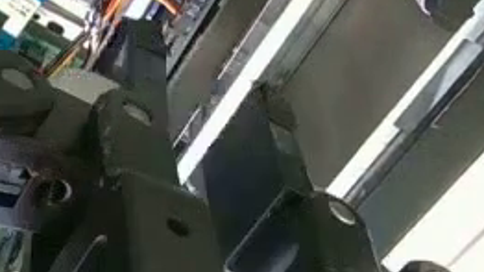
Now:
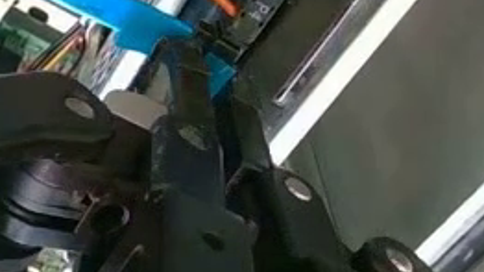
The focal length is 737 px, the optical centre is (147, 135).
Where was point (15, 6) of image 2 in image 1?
[35, 20]
